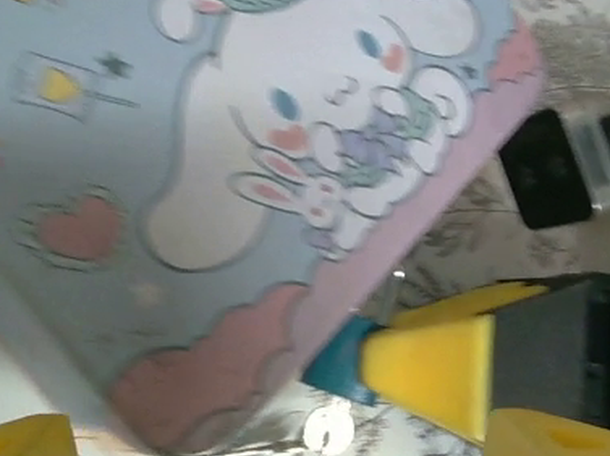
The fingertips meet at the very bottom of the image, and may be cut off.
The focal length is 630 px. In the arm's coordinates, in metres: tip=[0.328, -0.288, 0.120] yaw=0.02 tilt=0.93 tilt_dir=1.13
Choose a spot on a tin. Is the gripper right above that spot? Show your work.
Tin: at (151, 63)
Going straight down, the gripper lands at: (212, 440)
Offset right in the picture ≈ -0.017 m
Offset up in the picture ≈ 0.073 m
Picture right, in the arm's axes = (cos(yaw), sin(yaw)) = (cos(0.02), sin(0.02)) = (1.000, 0.020)
Picture up, in the arm's axes = (-sin(yaw), cos(yaw)) = (-0.020, 1.000)
Move = offset right · picture right + offset up · picture up = -0.017 · (1.000, 0.020) + 0.073 · (-0.020, 1.000) = (-0.018, 0.073) m
New position = tip + move = (0.328, -0.288) + (-0.018, 0.073) = (0.310, -0.215) m
Length of the move = √((-0.018)² + 0.073²) = 0.075 m
Lined up (within 0.02 m)? 0.075 ≥ 0.02, so no
